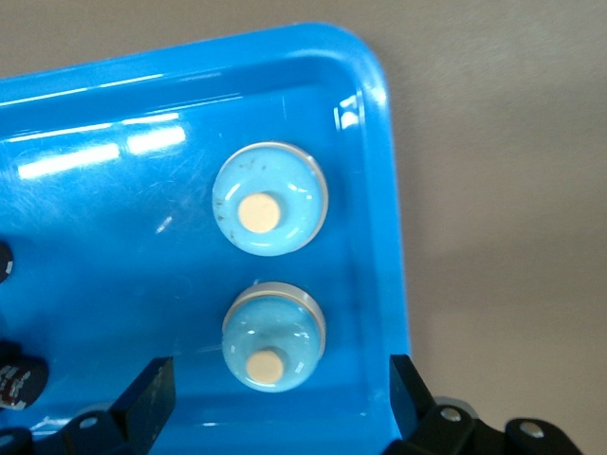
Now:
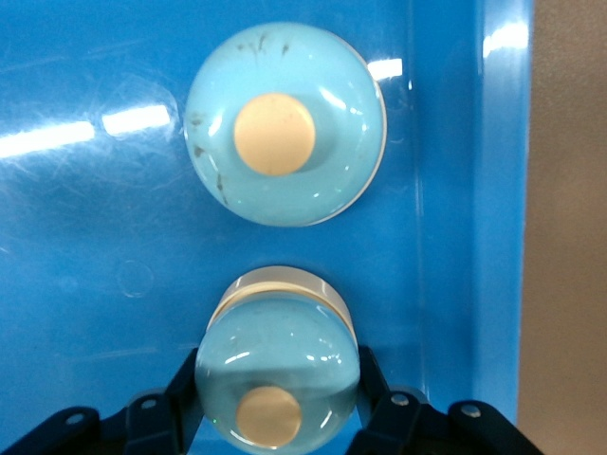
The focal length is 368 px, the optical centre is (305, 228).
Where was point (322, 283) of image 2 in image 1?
[297, 289]
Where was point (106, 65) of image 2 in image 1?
[164, 160]
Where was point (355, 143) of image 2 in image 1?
[303, 213]
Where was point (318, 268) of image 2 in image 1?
[294, 279]
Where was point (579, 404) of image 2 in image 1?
[471, 365]
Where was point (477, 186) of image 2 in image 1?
[373, 234]
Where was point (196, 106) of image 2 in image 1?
[218, 195]
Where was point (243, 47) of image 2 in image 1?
[242, 166]
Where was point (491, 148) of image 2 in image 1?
[378, 214]
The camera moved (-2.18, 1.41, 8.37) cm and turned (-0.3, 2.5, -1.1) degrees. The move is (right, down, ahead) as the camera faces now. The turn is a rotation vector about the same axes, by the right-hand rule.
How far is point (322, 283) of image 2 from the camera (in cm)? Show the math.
Same point in image 1: (297, 289)
Lens distortion: small
Corrected for the turn = (297, 289) rotated by (0.3, -2.5, 1.1) degrees = (280, 287)
Shift in x = 280 - 322 = -42 px
Pixels from centre = 280 - 305 = -25 px
Depth = (focal length * move right - pixels from centre * move ahead) / shift = (368 * (-2.18) - (-25) * 8.37) / (-42) = (-802.24 - (-209.25)) / (-42) = -592.99 / (-42) = 14.1 cm
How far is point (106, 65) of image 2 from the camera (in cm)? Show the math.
Same point in image 1: (164, 160)
Lens distortion: small
Corrected for the turn = (164, 160) rotated by (0.3, -2.5, 1.1) degrees = (146, 154)
Shift in y = 154 - 65 = 89 px
Pixels from centre = 154 - 228 = -74 px
Depth = (focal length * move down - pixels from centre * move ahead) / shift = (368 * 1.41 - (-74) * 8.37) / 89 = (518.88 - (-619.38)) / 89 = 1138.26 / 89 = 12.8 cm
